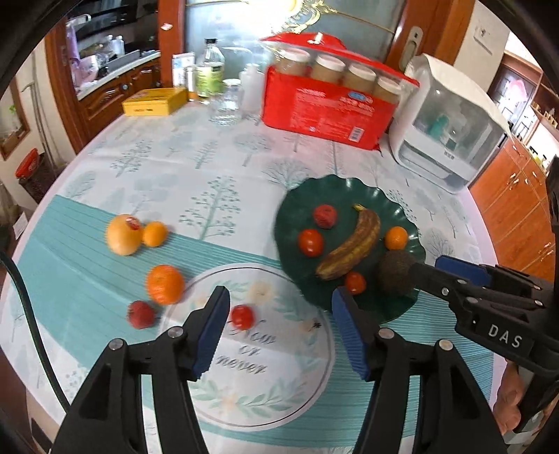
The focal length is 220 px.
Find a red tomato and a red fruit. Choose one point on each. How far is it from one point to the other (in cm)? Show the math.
Red tomato: at (311, 241), depth ≈ 26.4 cm
Red fruit: at (140, 316), depth ≈ 18.6 cm
Gap in the image plane ≈ 20.6 cm
Depth gap = 26.4 − 18.6 = 7.8 cm
Total distance = √(gap in the image plane² + depth gap²) = √(20.6² + 7.8²) = 22.0 cm
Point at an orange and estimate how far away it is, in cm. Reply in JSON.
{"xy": [164, 281], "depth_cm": 20.5}
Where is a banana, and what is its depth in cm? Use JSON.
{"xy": [356, 248], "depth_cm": 25.3}
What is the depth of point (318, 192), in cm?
33.1
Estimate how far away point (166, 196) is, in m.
0.31
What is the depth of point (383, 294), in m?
0.25
